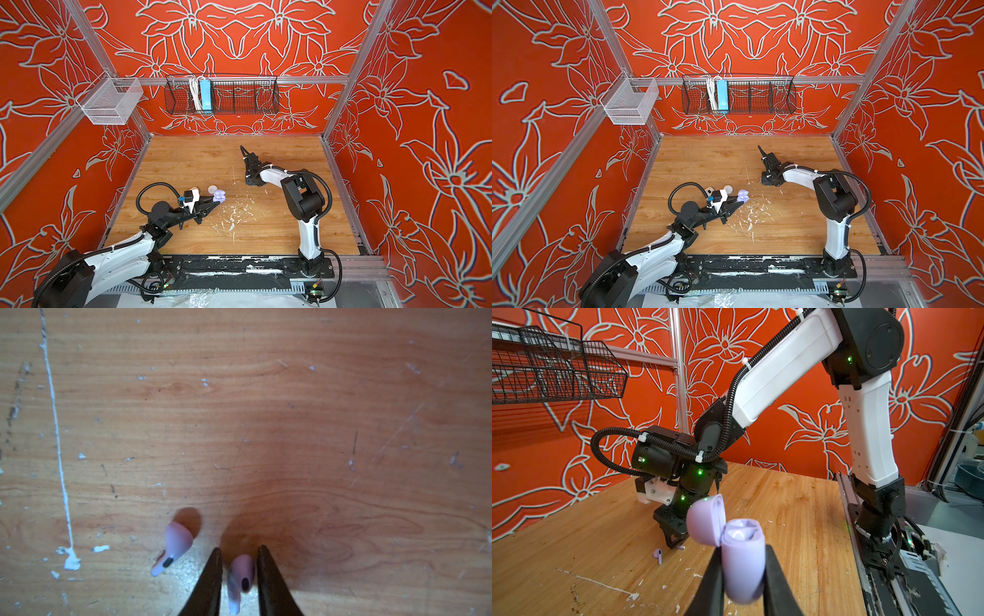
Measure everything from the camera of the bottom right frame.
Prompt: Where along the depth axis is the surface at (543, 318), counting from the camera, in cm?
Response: roughly 40.4 cm

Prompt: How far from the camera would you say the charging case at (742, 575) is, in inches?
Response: roughly 2.7 in

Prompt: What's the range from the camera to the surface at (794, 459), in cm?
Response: roughly 74.8 cm

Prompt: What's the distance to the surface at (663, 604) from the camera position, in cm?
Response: roughly 26.7 cm

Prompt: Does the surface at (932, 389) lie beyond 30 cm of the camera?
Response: yep

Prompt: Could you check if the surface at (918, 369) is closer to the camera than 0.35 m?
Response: nope

